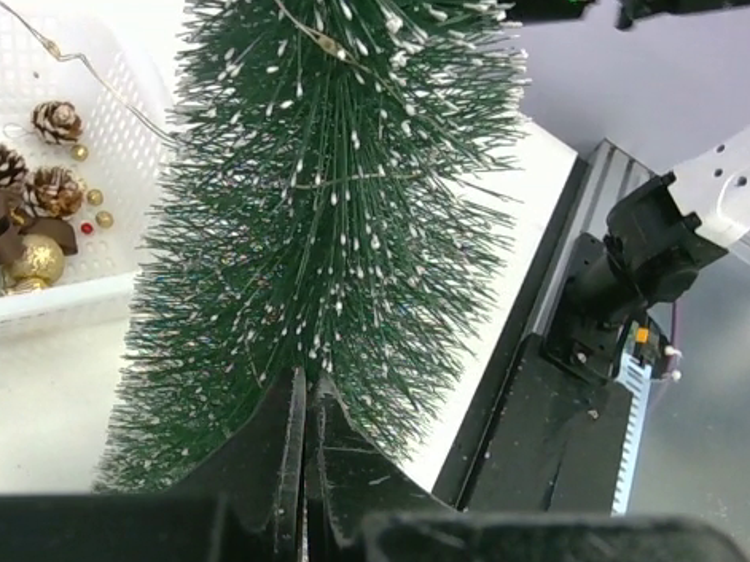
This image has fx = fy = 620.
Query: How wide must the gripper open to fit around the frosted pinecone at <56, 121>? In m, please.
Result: ~0.038m
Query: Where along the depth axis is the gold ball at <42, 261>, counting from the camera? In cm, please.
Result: ~41.6cm
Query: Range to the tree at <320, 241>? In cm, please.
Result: ~14.6cm
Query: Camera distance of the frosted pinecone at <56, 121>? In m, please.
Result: ~0.488m
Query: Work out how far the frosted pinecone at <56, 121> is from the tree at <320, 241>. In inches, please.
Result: ~16.3in
